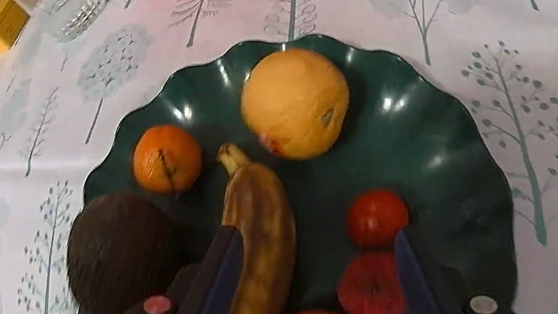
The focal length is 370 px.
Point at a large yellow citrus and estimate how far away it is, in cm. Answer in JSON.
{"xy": [297, 109], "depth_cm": 16.8}
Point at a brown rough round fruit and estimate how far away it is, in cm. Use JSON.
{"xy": [117, 253], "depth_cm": 14.4}
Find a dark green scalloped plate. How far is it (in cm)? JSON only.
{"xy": [455, 157], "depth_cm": 16.8}
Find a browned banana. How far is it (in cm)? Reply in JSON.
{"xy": [261, 241], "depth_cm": 14.9}
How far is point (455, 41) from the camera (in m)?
0.224
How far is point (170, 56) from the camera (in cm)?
27.1
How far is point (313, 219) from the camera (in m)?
0.183
